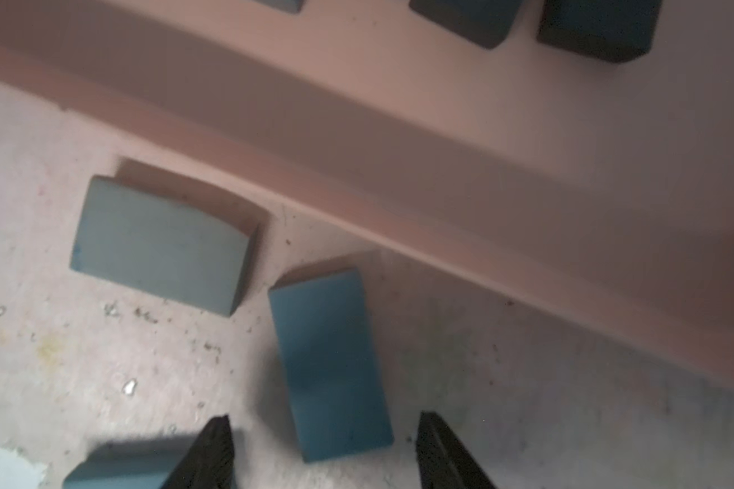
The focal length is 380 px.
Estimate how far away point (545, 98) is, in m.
0.10
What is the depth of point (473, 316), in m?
0.11
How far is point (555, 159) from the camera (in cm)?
10.5
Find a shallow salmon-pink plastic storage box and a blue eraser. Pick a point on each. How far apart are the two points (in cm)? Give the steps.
Shallow salmon-pink plastic storage box: pixel (636, 195), depth ≈ 10.4 cm
Blue eraser: pixel (319, 309), depth ≈ 10.0 cm
Gap in the image plane ≈ 9.2 cm
Depth gap = 10.4 - 10.0 = 0.4 cm
Distance = sqrt(gap in the image plane^2 + depth gap^2) = sqrt(9.2^2 + 0.4^2) = 9.2 cm
